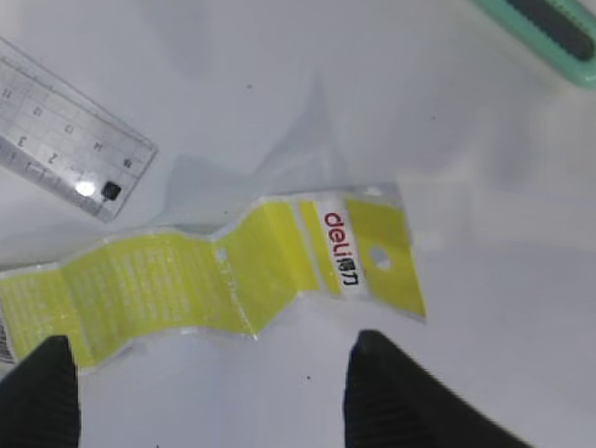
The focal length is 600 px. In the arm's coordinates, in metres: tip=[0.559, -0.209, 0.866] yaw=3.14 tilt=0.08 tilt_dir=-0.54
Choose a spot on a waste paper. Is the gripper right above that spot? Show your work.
Waste paper: pixel (200, 278)
Spot straight below the gripper: (217, 242)
Error right in the picture ≈ -0.006 m
Error up in the picture ≈ -0.015 m
Picture right, in the arm's axes = (cos(yaw), sin(yaw)) = (cos(3.14), sin(3.14)) = (-1.000, 0.002)
Picture up, in the arm's axes = (-sin(yaw), cos(yaw)) = (-0.002, -1.000)
Move = error right × picture right + error up × picture up = -0.006 × (-1.000, 0.002) + (-0.015) × (-0.002, -1.000) = (0.006, 0.015) m
Goal = tip + move = (0.559, -0.209) + (0.006, 0.015) = (0.565, -0.194) m
Distance to move = √(0.006² + 0.015²) = 0.016 m
Lined up (within 0.02 m)? 0.016 < 0.02, so yes
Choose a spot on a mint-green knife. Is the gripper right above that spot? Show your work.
Mint-green knife: pixel (533, 18)
Spot straight below the gripper: (217, 242)
Error right in the picture ≈ 0.085 m
Error up in the picture ≈ 0.060 m
Picture right, in the arm's axes = (cos(yaw), sin(yaw)) = (cos(3.14), sin(3.14)) = (-1.000, 0.002)
Picture up, in the arm's axes = (-sin(yaw), cos(yaw)) = (-0.002, -1.000)
Move = error right × picture right + error up × picture up = 0.085 × (-1.000, 0.002) + 0.060 × (-0.002, -1.000) = (-0.085, -0.060) m
Goal = tip + move = (0.559, -0.209) + (-0.085, -0.060) = (0.474, -0.269) m
Distance to move = √((-0.085)² + (-0.060)²) = 0.104 m
Lined up (within 0.02 m)? 0.104 ≥ 0.02, so no
